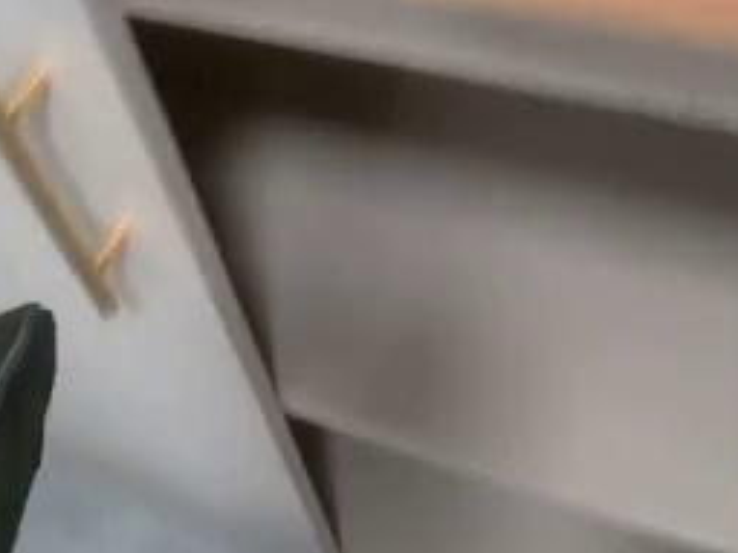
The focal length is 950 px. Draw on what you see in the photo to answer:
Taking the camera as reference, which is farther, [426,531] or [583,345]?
[426,531]

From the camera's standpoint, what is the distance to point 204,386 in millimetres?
576

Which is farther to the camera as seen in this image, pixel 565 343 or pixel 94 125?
pixel 565 343

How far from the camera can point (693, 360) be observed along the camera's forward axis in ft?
1.853

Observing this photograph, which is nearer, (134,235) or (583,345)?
(134,235)

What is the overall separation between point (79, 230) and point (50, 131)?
4.9 cm

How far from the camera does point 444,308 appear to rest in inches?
23.75

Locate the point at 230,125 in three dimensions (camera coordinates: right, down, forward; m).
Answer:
(-0.099, -0.106, 0.683)

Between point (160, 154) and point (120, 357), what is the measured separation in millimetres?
228

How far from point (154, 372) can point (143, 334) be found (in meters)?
0.047

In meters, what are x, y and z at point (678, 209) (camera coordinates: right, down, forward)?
(0.196, -0.041, 0.609)

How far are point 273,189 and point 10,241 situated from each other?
198mm

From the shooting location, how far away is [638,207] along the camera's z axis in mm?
615

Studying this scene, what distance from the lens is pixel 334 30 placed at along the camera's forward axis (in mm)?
311

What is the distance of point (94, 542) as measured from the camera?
3.249 feet

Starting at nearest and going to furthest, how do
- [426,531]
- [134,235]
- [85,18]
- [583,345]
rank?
[85,18], [134,235], [583,345], [426,531]

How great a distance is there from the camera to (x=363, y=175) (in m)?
0.650

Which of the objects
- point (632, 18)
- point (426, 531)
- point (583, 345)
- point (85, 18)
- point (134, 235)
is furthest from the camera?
point (426, 531)

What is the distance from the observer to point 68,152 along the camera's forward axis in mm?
416

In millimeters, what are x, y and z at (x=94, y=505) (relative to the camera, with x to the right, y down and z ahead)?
(-301, 250, 1013)

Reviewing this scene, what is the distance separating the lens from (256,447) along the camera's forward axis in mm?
625

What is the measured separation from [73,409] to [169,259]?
0.308 metres

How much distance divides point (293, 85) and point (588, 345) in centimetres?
28.0
